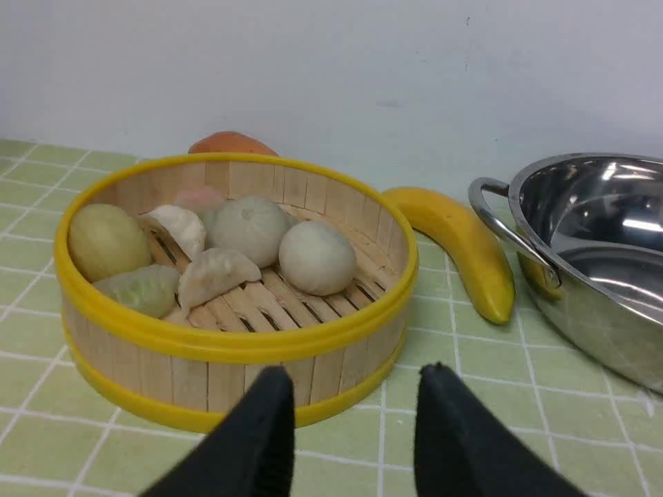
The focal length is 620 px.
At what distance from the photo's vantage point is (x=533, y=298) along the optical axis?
0.439 meters

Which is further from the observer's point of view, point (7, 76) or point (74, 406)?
point (7, 76)

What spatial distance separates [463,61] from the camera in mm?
527

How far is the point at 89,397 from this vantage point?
13.30 inches

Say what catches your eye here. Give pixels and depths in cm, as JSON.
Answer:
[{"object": "pot", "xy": [660, 276], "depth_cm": 49.8}]

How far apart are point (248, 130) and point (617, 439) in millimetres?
393

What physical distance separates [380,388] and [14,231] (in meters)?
0.293

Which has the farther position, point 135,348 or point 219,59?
point 219,59

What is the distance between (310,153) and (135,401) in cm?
31.9

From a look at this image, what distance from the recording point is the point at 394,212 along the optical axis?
41.4 centimetres

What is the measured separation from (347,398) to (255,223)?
12.6 centimetres

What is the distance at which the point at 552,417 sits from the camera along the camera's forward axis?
365mm

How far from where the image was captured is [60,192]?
521mm

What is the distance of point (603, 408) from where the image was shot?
37.6cm

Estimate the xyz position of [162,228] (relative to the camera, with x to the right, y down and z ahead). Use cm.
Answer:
(-11.0, -1.3, 41.1)

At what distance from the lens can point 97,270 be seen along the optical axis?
0.355 metres

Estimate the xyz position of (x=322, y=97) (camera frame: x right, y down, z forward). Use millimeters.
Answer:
(-8, -134, 554)
